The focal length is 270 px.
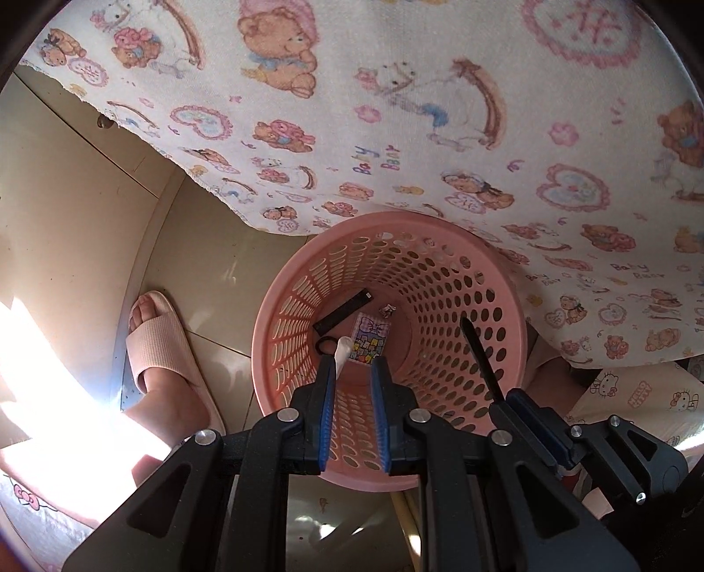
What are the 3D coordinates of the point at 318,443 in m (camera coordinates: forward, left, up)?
(0.070, 0.009, -0.044)

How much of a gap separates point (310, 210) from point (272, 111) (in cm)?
15.4

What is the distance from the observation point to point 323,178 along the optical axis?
160 millimetres

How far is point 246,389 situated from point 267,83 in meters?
0.414

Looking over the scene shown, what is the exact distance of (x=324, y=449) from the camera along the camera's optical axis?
7.0 cm

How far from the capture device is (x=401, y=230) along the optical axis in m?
0.221

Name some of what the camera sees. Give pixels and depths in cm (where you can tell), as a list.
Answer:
- pink perforated basket (273, 352): 21.3 cm
- thin black stick (480, 357)
- black bar (343, 310): 41.1 cm
- colourful card (373, 341): 39.3 cm
- pink slipper (163, 352): 31.2 cm

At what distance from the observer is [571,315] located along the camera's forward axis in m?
0.220

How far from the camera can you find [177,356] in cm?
33.4

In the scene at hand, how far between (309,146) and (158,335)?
35.4cm

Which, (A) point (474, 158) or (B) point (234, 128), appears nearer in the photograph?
(A) point (474, 158)

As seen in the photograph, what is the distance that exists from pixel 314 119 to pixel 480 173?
2.84 inches

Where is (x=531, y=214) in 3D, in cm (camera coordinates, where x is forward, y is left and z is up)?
(11.2, -9.3, 4.0)

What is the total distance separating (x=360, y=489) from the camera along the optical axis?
186 millimetres

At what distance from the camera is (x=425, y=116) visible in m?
0.072

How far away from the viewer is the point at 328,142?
11.0cm

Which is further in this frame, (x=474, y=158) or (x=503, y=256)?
(x=503, y=256)

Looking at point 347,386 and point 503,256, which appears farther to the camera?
point 347,386
